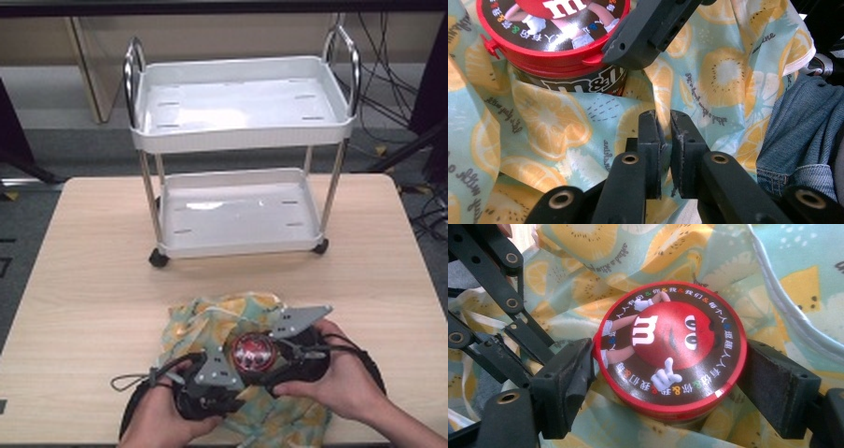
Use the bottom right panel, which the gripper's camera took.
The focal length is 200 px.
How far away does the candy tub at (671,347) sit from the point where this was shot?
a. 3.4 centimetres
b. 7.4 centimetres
b.
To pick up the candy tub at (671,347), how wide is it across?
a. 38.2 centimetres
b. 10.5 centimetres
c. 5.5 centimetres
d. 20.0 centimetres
c.
